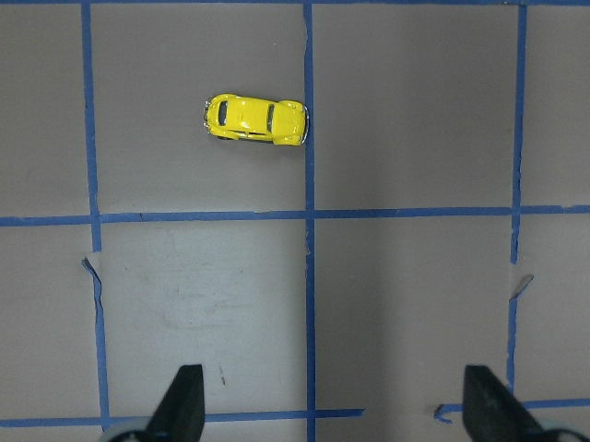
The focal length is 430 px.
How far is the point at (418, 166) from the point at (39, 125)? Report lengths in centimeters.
The straight-line distance between the point at (418, 166) and the point at (39, 125) is 42.8 centimetres.
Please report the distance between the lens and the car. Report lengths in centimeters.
The car is at a depth of 44.7 centimetres.
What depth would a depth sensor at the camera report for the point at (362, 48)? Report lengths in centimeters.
The camera depth at the point at (362, 48) is 47.9 centimetres.
